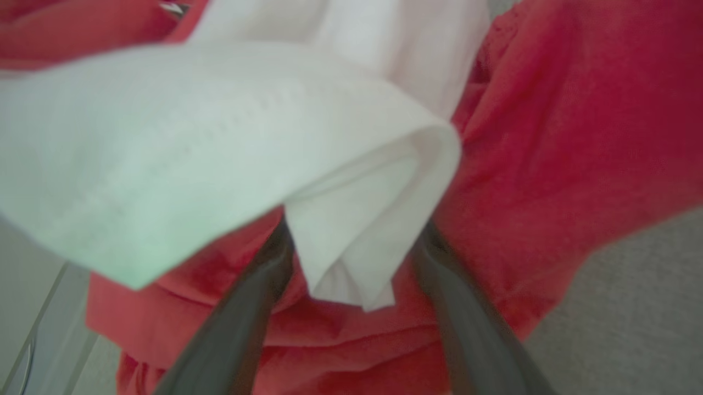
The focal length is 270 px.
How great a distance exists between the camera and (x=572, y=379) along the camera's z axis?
76mm

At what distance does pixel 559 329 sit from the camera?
81 mm

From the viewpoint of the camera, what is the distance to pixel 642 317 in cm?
7.7

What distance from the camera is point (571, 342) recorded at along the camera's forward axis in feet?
0.259

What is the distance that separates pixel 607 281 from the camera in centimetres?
8.1

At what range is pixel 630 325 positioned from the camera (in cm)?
7.7

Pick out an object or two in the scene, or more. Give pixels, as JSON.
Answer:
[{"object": "garment", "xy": [550, 126]}, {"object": "smooth pale strip", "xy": [61, 322]}]

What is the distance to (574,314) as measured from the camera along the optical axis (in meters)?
0.081
